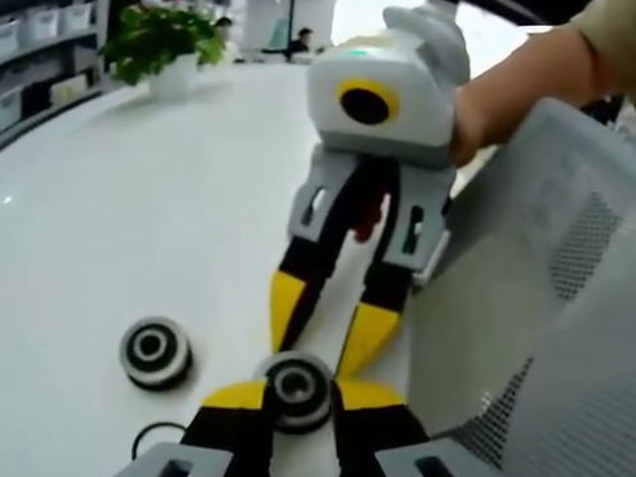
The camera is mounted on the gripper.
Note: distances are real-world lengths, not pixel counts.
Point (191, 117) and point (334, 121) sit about 18.6 inches from each other.
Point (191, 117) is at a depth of 18.8 inches.
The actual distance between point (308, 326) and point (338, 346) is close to 0.9 inches.
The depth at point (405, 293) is 5.0 inches.
